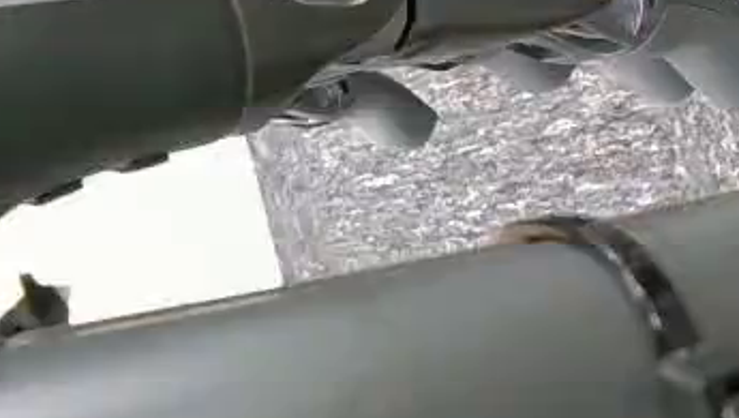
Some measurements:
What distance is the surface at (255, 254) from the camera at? about 1127 mm
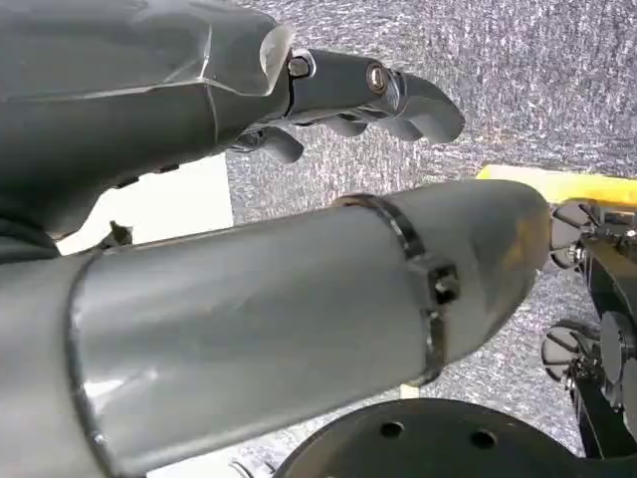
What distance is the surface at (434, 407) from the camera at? about 160 mm
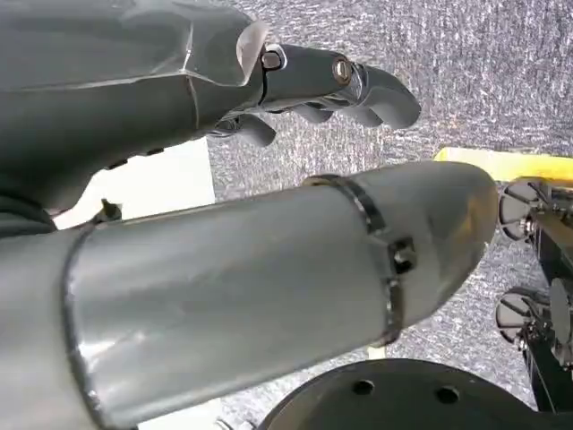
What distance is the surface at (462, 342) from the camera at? about 687 mm
